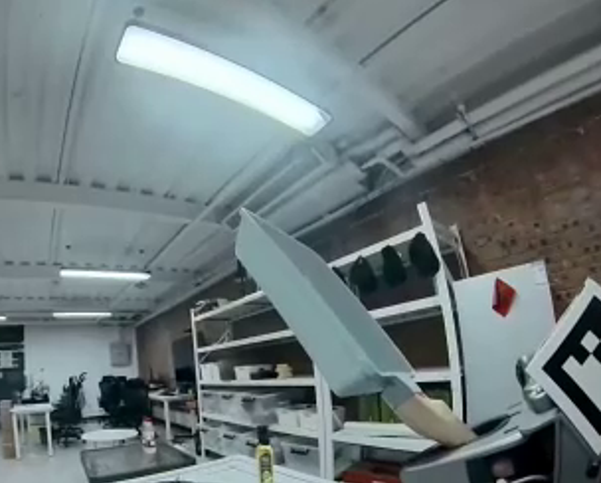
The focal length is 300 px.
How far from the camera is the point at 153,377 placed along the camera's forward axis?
5.28 m

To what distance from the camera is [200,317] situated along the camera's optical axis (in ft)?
11.69

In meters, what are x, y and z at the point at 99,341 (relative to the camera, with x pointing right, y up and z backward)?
(-3.942, -1.858, -4.819)

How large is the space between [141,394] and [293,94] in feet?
17.88

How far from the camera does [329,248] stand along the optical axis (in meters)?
3.33

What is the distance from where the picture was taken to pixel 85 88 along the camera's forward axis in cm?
160.0

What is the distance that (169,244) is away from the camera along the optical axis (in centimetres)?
358.8

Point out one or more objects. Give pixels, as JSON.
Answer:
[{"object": "pan", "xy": [325, 313]}]

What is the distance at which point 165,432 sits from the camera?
4268mm

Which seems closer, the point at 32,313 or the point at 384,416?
the point at 384,416

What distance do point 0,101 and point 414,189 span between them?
3.15 metres

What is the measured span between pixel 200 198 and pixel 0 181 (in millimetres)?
1953

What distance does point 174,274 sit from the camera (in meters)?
4.79

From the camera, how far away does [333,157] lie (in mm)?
2692

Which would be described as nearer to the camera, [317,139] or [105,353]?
[317,139]

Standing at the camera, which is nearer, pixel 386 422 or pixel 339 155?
pixel 386 422

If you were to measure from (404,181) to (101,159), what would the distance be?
2.54 meters

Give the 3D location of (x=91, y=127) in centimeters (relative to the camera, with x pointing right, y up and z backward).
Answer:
(-139.8, 94.4, -188.1)
